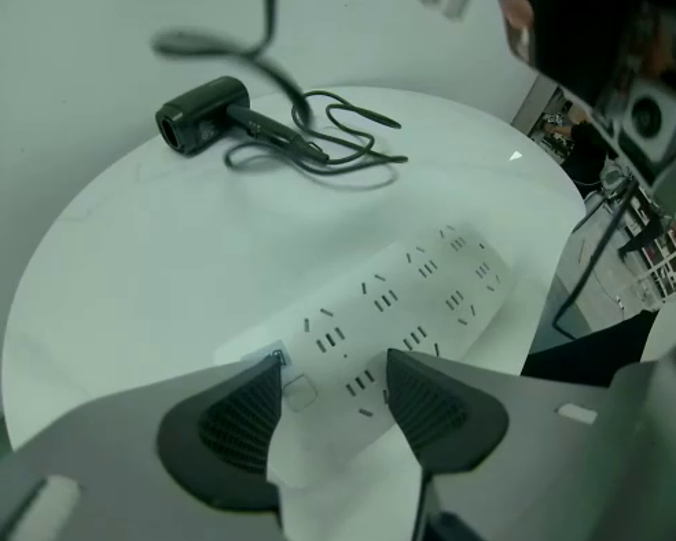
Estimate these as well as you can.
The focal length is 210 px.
- Compute the depth of point (x=357, y=103) in camera coordinates.
- 318 millimetres
- Next: depth of point (x=384, y=77) minus depth of point (x=506, y=157).
- 89 millimetres
- Relative to the camera, is point (x=296, y=69) nearer than point (x=166, y=286)?
- no
- Point (x=426, y=400) — depth?
- 68 millimetres
- What is the distance between the camera and point (x=309, y=80)?
- 322 millimetres
- Any idea how far point (x=384, y=77) is from point (x=506, y=157)?
- 350 millimetres
